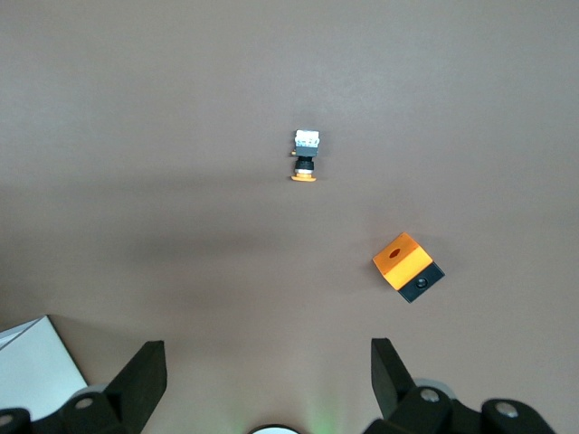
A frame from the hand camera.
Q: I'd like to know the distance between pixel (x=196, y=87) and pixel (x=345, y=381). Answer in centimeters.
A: 58.1
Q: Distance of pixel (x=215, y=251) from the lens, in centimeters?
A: 59.5
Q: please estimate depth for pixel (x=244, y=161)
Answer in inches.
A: 21.9
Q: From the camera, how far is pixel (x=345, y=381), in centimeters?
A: 66.4
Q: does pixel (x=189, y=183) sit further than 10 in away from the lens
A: Yes.
